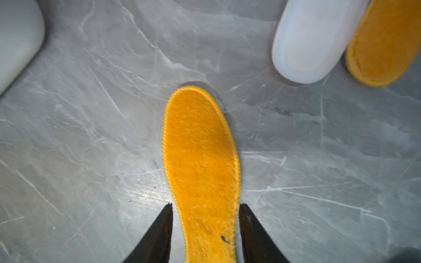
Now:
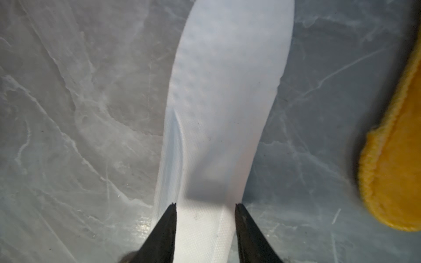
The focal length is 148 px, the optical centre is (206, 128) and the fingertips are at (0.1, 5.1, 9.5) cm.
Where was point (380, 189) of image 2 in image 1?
[358, 49]
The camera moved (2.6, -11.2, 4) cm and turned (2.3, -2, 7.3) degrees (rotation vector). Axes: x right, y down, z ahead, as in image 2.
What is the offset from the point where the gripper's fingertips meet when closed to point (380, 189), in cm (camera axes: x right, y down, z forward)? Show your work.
Match in image 1: (358, 49)
Lens distortion: small
Without the rotation = (358, 49) rotated by (-2.3, 2, -7.3) degrees = (354, 35)
Parallax in y = 35 − 189 = -154 px
Pixels from centre = 35 − 128 = -93 px
Depth = (focal length × move down − pixels from centre × move ahead) / parallax = (148 × (-11.2) − (-93) × 4) / (-154) = (-1657.6 − (-372)) / (-154) = -1285.6 / (-154) = 8.3 cm
Right of the camera ≈ 9.8 cm
Down from the camera ≈ 3.2 cm
Offset = (right, down, depth) − fingertips = (9.8, 3.2, 8.3) − (0.1, 5.1, 9.5) = (9.7, -1.9, -1.2) cm
Would the fingertips close on that exact spot? no
